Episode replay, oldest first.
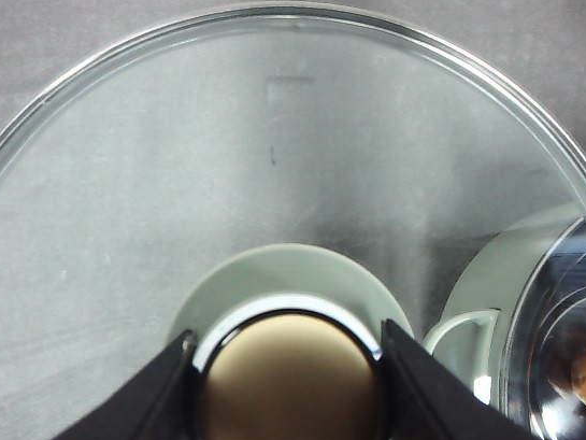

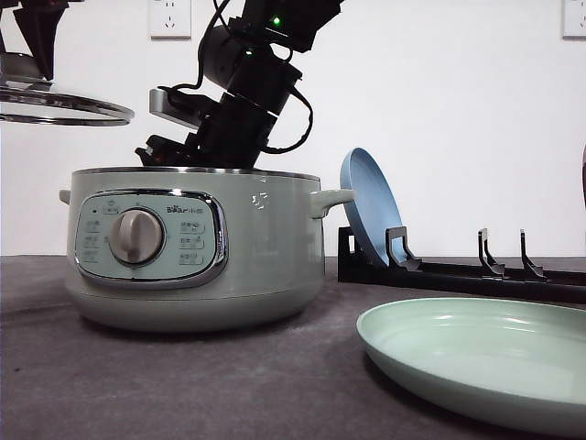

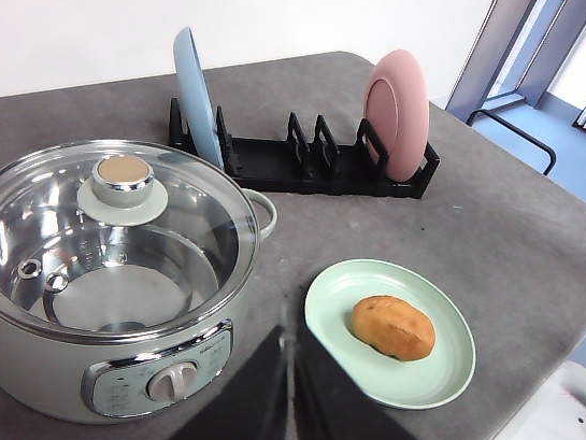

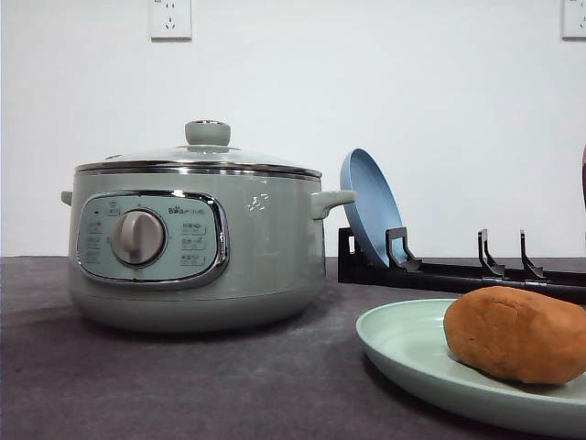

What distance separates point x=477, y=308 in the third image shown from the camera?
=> 65.2 cm
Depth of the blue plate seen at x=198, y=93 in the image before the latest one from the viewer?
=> 60.2 cm
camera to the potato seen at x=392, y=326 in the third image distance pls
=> 52.7 cm
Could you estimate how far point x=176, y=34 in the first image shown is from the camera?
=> 16.7 cm
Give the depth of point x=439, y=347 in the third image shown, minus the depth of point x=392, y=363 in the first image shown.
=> 48.6 cm
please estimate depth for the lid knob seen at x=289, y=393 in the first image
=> 9.5 cm
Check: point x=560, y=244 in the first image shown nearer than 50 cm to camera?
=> yep
